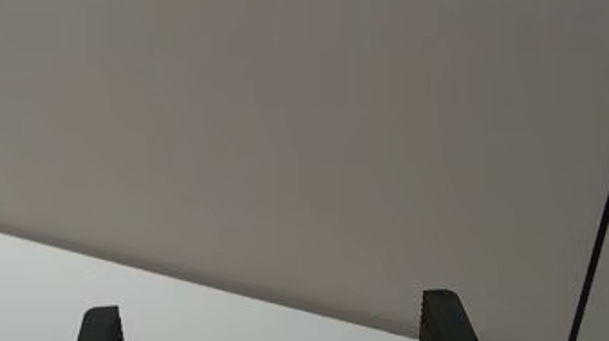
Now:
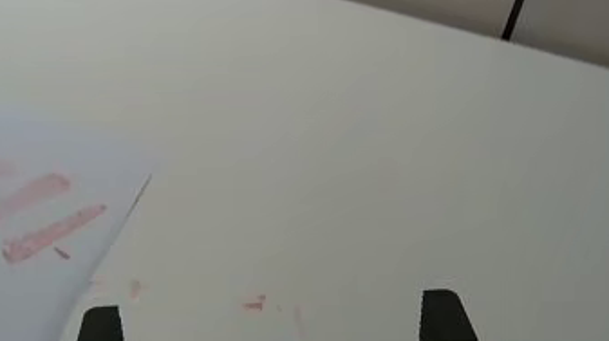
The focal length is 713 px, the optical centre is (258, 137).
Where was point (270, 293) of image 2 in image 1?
out of view
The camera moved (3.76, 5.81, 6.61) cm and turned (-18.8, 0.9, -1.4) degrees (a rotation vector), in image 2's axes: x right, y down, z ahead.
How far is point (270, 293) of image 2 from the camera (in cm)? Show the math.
Same point in image 1: out of view, so can't triangulate
Depth ≈ 26.3 cm
